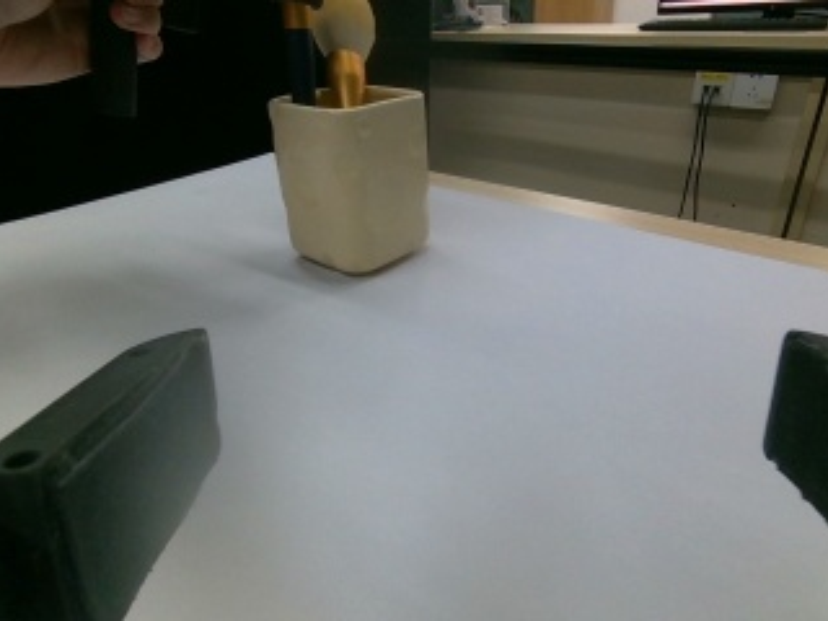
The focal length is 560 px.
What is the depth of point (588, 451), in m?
0.228
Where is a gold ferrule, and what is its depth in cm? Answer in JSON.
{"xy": [345, 71], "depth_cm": 37.8}
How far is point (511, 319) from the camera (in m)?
0.321
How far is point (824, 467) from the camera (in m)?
0.078
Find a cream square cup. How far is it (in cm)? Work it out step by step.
Location: (350, 151)
Endpoints: (347, 110), (367, 270)
Apparent size = √((367 − 347)² + (270 − 110)²) = 161 px
True size ≈ 10.1 cm
Distance = focal length × true size / apparent size = 560 × 10.1 / 161 = 35.1 cm
